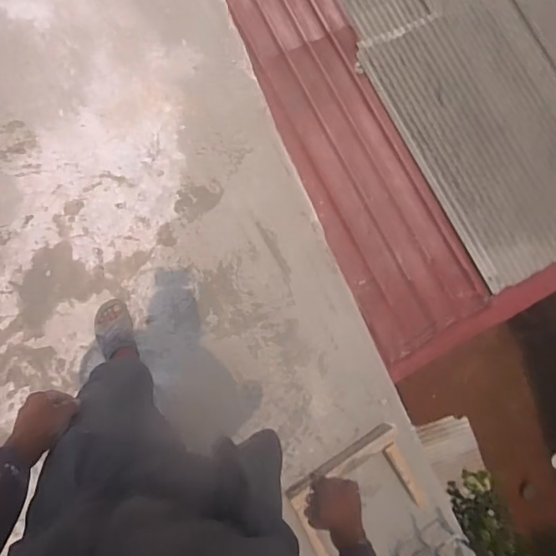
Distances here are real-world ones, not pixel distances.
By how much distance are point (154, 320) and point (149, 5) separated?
1047 millimetres

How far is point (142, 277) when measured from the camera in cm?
151.8

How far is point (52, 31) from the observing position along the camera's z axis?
150.5cm

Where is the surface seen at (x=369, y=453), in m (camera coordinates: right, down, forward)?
(0.291, 0.559, 1.596)

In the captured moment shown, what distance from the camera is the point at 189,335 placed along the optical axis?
1.550 meters

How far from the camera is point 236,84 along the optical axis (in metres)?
1.596

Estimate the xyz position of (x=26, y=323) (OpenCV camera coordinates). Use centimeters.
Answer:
(-76.9, 14.1, 144.8)

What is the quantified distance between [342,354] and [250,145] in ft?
2.503

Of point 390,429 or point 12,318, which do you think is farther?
point 390,429

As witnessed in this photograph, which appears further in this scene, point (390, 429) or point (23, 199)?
point (390, 429)

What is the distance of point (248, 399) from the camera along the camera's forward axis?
1.550m

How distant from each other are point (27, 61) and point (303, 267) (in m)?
1.101

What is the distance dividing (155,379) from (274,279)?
0.494 meters

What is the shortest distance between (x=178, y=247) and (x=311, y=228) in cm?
44.5

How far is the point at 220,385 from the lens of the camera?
1.551 meters

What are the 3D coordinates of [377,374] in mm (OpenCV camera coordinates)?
(328, 322, 1658)

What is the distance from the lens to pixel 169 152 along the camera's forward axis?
1.572m

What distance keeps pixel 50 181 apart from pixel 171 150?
391 millimetres

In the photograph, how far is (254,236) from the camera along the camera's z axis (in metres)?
1.612

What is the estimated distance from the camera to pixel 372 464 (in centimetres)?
161.0
